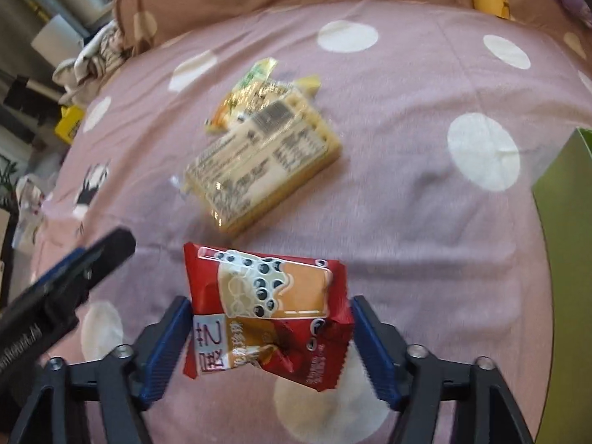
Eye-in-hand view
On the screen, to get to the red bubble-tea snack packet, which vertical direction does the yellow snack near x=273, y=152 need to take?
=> Down
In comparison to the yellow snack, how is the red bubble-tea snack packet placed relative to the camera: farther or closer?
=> Closer
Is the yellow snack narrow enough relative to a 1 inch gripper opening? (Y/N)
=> N
